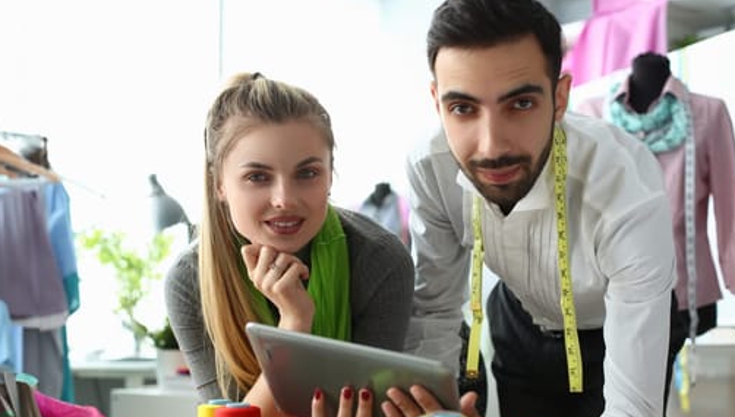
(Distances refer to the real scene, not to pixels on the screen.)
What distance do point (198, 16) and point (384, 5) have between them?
1106 millimetres

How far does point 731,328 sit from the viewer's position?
131 inches

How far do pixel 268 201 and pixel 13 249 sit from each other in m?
1.96

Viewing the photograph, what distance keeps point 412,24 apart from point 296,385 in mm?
4035

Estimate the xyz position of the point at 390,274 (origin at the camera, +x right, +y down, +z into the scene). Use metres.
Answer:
(0.04, 0.12, 1.83)

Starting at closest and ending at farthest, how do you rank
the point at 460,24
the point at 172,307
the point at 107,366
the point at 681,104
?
the point at 460,24, the point at 172,307, the point at 681,104, the point at 107,366

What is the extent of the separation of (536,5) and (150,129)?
306 centimetres

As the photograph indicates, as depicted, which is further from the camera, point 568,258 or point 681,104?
point 681,104

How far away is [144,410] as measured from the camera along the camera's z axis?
3.53m

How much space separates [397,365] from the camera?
1.12 meters

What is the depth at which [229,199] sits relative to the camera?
5.67 ft

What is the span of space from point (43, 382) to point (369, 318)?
6.36ft

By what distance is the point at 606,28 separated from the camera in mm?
3975

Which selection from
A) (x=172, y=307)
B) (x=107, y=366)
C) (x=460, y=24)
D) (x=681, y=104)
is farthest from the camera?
(x=107, y=366)

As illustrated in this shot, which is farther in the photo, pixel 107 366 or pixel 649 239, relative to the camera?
pixel 107 366

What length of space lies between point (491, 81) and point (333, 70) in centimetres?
377

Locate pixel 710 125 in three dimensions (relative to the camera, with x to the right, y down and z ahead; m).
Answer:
(1.09, -0.27, 3.10)

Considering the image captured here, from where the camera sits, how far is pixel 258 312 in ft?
5.86

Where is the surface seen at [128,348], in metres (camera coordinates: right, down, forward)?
(-1.06, 0.62, 4.37)

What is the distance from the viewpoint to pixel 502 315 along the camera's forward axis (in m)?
2.19

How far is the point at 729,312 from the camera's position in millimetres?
3577

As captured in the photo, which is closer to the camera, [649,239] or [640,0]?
[649,239]

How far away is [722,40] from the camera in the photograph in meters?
3.50
